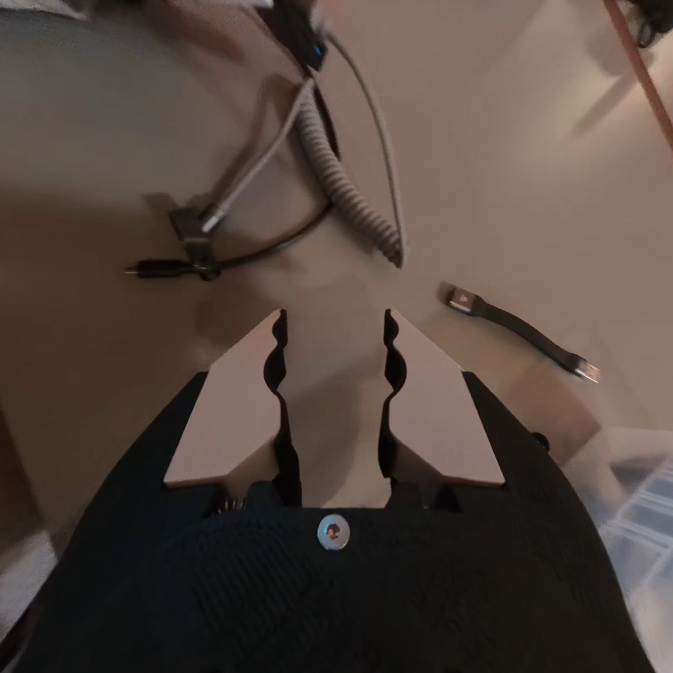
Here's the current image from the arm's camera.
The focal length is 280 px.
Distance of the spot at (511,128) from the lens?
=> approx. 24.4 cm
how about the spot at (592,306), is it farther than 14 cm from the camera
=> yes
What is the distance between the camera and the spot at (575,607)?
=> approx. 4.3 cm
